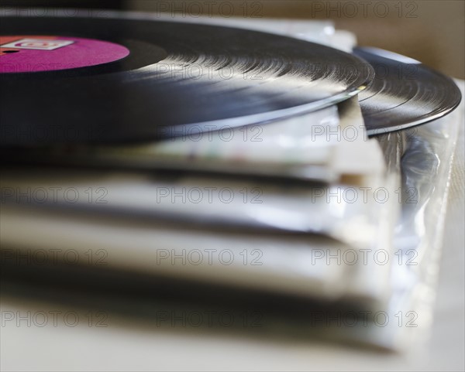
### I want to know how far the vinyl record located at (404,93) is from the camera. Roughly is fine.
The camera's distance to the vinyl record located at (404,93) comes out to 37 cm.

